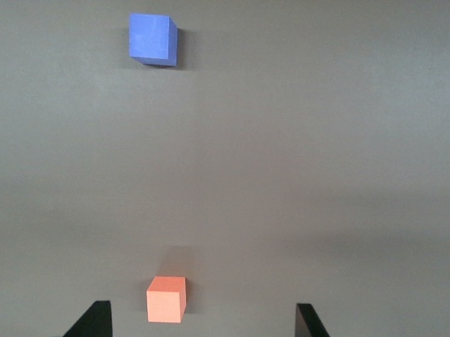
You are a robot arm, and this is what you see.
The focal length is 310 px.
Input: If the photo were rotated 90 degrees clockwise, which would be further right: the purple block at (152, 38) or the orange block at (167, 298)?
(A) the purple block
(B) the orange block
Output: (A)
Input: Suppose I mirror this picture across its vertical axis. Would the purple block at (152, 38) then appear on the left or right?
(A) left
(B) right
Output: (B)
Input: If the wrist camera were remounted upside down, on which side of the gripper would the purple block at (152, 38) show up in its photos, right or left?
(A) left
(B) right
Output: (B)
